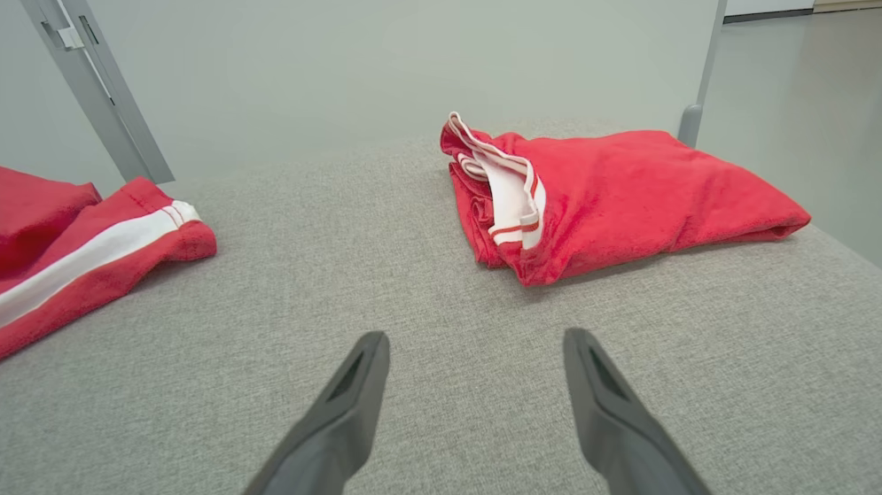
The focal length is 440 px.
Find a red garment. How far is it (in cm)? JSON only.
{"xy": [620, 197], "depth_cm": 26.9}
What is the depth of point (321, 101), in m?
0.689
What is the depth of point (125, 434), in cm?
19.3
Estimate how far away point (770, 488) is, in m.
0.174
